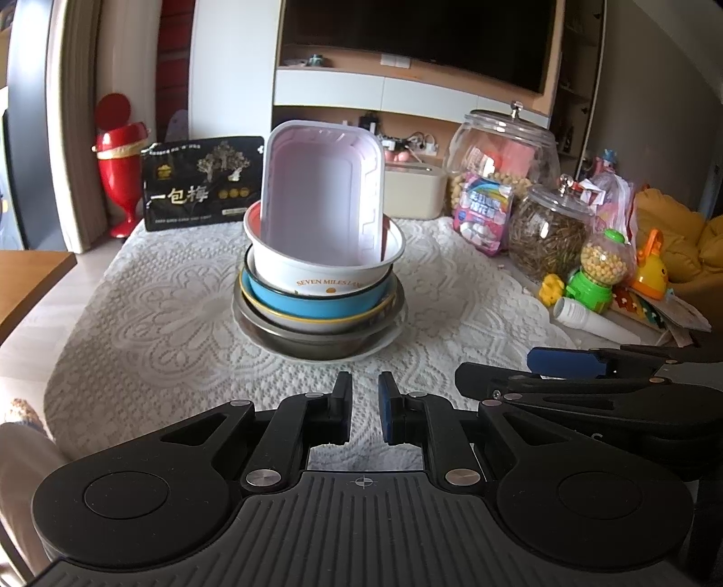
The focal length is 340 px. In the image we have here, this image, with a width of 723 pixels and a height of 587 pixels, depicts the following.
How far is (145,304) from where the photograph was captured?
37.1 cm

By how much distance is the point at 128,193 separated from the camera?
4.035ft

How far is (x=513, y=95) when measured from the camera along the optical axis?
5.873 feet

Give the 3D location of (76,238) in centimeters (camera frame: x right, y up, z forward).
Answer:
(-133.9, 27.8, 114.1)

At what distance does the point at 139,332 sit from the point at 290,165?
10.01 inches

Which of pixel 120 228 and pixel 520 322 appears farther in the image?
pixel 120 228

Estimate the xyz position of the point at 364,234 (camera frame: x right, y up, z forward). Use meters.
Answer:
(0.002, 0.066, 0.344)

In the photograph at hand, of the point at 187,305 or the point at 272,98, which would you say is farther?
the point at 272,98

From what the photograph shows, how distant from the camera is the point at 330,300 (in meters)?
0.272

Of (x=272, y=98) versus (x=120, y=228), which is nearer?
(x=120, y=228)

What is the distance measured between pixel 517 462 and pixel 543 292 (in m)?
0.494

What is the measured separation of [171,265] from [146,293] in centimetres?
7.6

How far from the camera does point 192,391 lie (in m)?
0.280

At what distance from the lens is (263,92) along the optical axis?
1441mm

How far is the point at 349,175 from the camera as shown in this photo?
1.120ft

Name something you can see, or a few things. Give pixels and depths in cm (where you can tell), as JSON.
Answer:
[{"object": "pink candy bag", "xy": [486, 212], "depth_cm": 59.8}, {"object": "blue bowl", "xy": [316, 309], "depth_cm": 27.5}, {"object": "white plate", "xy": [380, 342], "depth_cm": 31.2}, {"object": "steel bowl", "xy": [312, 346], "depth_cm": 28.5}, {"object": "lace cloth", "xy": [158, 316]}, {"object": "white bowl", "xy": [316, 271], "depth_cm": 25.5}]

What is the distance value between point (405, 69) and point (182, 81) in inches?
50.30

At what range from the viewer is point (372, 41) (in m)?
1.481
